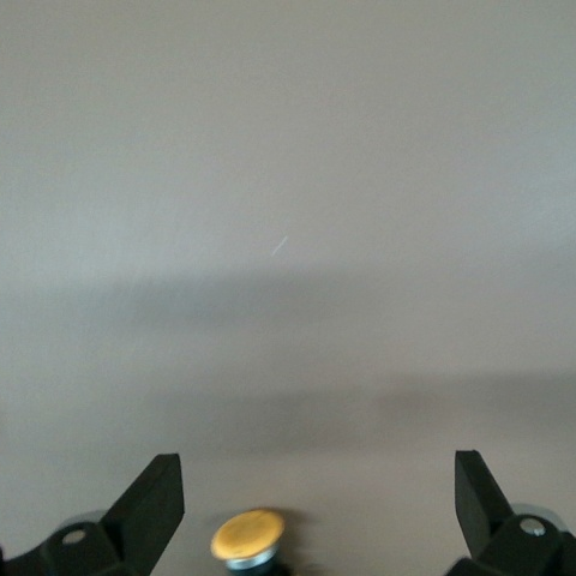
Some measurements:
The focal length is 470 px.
Operator: Figure out whether the orange cap seen at <247, 535> lies left or right of the hand.
Robot: left
Operator: What vertical offset, in the gripper frame, lies between the orange cap seen at <247, 535> and the gripper's approach axis?
Robot: down by 95 mm
Operator: What is the projected distance from the fingertips to the orange cap seen at <247, 535> along the approach direction?
Robot: roughly 95 mm
